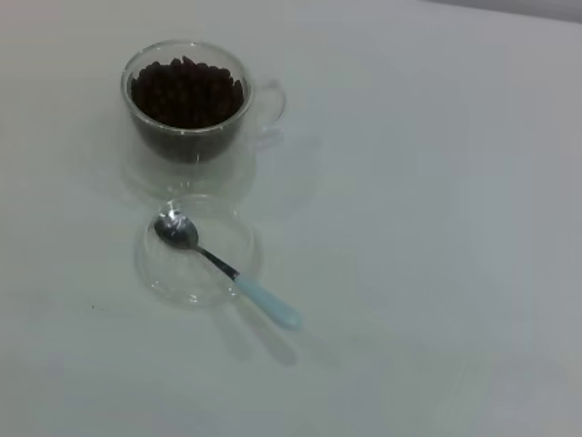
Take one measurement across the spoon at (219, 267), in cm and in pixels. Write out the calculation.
Actual size ≈ 12.5 cm
Endpoints: (158, 214), (291, 329)
Size in the image = √((291 − 158)² + (329 − 214)²) = 176 px
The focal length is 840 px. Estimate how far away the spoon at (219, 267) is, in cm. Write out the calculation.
Distance = focal length × actual size / size in the image = 840 × 12.5 / 176 = 59.7 cm
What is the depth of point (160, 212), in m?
0.59
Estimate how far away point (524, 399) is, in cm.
52.7
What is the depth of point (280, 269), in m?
0.57
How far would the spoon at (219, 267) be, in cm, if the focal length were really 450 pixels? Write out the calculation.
Distance = focal length × actual size / size in the image = 450 × 12.5 / 176 = 32.0 cm
